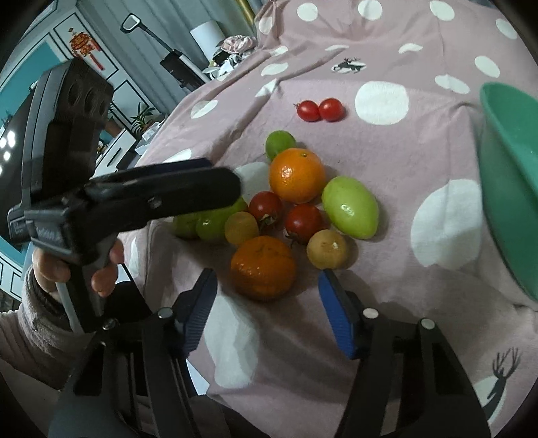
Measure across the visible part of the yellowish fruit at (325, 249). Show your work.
Real span ~ 2.7 cm
Endpoints: (306, 250), (347, 248)
Span in pixels = sqrt((347 - 306)**2 + (250 - 248)**2) = 41 px
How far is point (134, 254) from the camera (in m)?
0.23
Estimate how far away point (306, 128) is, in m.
0.23
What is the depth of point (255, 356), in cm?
9.3
